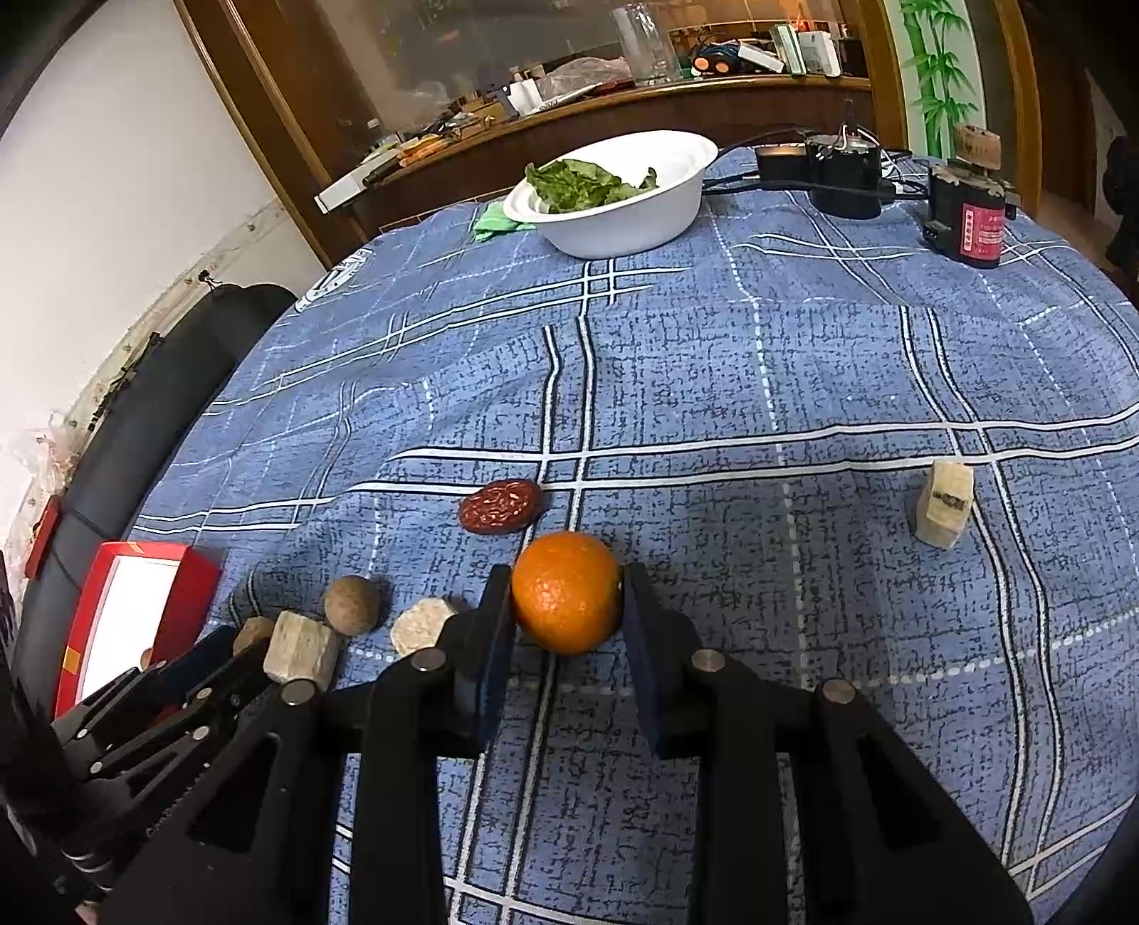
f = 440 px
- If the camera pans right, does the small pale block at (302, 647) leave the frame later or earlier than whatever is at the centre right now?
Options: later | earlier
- earlier
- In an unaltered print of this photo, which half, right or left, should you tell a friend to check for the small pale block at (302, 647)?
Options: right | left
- left
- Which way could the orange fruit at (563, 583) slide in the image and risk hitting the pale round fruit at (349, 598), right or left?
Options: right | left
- left
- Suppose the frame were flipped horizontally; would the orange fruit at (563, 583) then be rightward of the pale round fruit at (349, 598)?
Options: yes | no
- no
